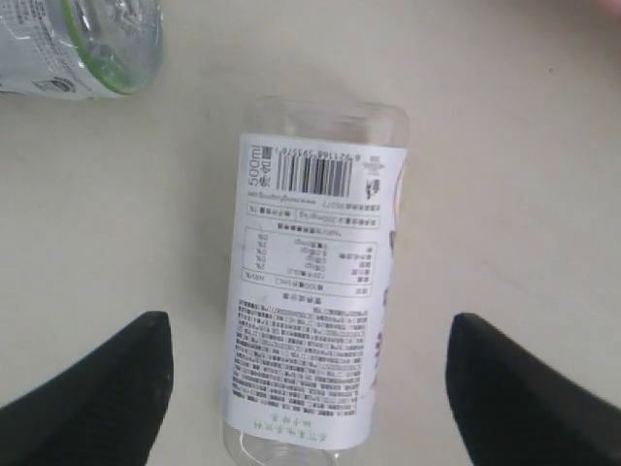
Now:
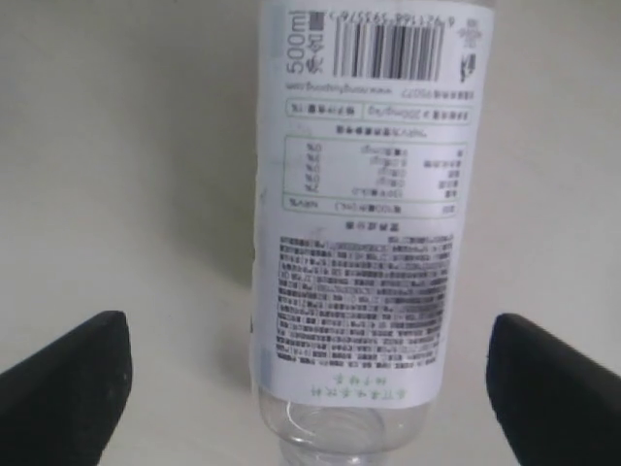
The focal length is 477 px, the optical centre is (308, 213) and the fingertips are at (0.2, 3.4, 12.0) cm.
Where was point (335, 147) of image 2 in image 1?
[276, 238]
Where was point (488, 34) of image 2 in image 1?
[395, 165]
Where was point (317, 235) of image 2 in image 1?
[263, 301]
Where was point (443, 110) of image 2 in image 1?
[354, 217]
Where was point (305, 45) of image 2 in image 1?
[259, 167]
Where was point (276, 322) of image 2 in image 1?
[233, 365]
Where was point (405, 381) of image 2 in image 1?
[326, 426]
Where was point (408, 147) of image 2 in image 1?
[328, 242]
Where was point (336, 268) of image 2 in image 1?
[275, 328]
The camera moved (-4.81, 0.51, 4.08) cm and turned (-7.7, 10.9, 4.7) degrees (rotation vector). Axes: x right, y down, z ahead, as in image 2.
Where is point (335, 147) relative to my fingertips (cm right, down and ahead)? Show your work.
In image 1: (276, 238)
Lens distortion: small
Without the rotation = (276, 238) rotated by (7.7, -10.9, -4.7) degrees = (182, 180)
Shift in x = 182 - 335 = -153 px
Pixels from centre = 182 - 308 = -126 px
Depth = (focal length * move right - pixels from centre * move ahead) / shift = (477 * (-4.81) - (-126) * 4.08) / (-153) = (-2294.37 - (-514.08)) / (-153) = -1780.29 / (-153) = 11.6 cm
Right of the camera = (x - centre x) * depth / focal length = (335 - 308) * 11.6 / 477 = 0.7 cm
Down from the camera = (y - centre y) * depth / focal length = (147 - 213) * 11.6 / 477 = -1.6 cm
Offset = (right, down, depth) - fingertips = (0.7, -1.6, 11.6) - (0.2, 3.4, 12.0) = (0.5, -5.0, -0.4) cm
If I closed now, would that point be between the fingertips? no
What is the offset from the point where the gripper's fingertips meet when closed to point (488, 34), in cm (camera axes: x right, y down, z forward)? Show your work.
In image 1: (395, 165)
Lens distortion: small
Without the rotation = (395, 165) rotated by (7.7, -10.9, -4.7) degrees = (297, 97)
Shift in x = 297 - 488 = -191 px
Pixels from centre = 297 - 308 = -11 px
Depth = (focal length * move right - pixels from centre * move ahead) / shift = (477 * (-4.81) - (-11) * 4.08) / (-191) = (-2294.37 - (-44.88)) / (-191) = -2249.49 / (-191) = 11.8 cm
Right of the camera = (x - centre x) * depth / focal length = (488 - 308) * 11.8 / 477 = 4.5 cm
Down from the camera = (y - centre y) * depth / focal length = (34 - 213) * 11.8 / 477 = -4.4 cm
Offset = (right, down, depth) - fingertips = (4.5, -4.4, 11.8) - (0.2, 3.4, 12.0) = (4.3, -7.8, -0.2) cm
If I closed now, would that point be between the fingertips? no
